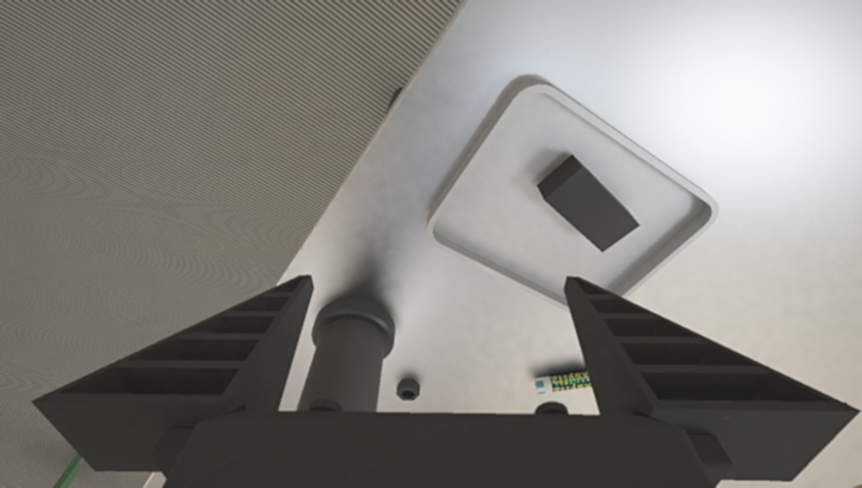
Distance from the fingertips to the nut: 0.407 metres.
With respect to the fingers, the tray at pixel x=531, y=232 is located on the right.
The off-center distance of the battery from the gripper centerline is 0.152 metres right.
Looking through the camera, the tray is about 0.363 metres away.
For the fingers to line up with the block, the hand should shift 0.120 metres right.
